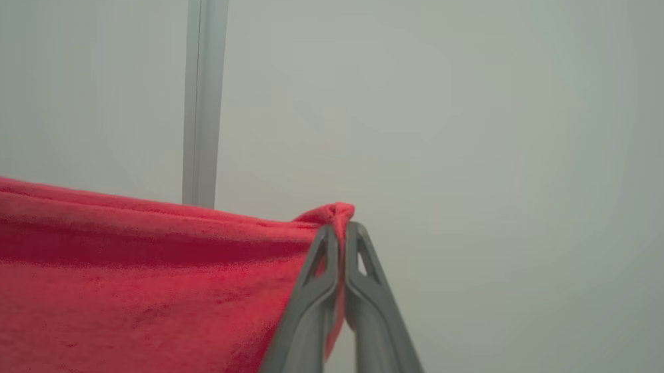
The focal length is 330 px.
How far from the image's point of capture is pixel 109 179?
22.23 inches

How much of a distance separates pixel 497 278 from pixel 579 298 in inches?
4.96

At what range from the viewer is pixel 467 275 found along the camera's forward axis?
0.496m

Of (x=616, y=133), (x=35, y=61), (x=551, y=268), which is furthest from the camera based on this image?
(x=35, y=61)

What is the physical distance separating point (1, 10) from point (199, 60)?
35.8 centimetres

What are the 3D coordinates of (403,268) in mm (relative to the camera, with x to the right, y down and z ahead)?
(112, 130, 510)

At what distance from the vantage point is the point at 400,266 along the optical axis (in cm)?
50.9

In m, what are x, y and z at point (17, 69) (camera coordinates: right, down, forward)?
(-0.530, -0.198, 0.547)

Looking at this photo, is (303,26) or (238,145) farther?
(238,145)

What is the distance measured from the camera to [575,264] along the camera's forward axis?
468mm

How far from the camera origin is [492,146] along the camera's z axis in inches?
18.04

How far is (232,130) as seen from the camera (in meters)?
0.512

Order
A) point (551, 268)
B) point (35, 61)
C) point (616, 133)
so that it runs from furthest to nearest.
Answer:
point (35, 61), point (551, 268), point (616, 133)

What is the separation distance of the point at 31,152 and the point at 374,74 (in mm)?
607

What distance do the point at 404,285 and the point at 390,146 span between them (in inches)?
8.65

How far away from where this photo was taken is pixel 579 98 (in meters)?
0.426

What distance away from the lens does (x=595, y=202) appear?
44.9cm

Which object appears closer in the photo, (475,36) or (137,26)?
(475,36)

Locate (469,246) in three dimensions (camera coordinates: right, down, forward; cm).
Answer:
(20.7, 9.1, 48.8)

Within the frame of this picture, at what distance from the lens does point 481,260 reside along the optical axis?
489 millimetres

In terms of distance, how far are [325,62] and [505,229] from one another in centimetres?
35.4

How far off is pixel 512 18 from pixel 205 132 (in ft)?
1.515
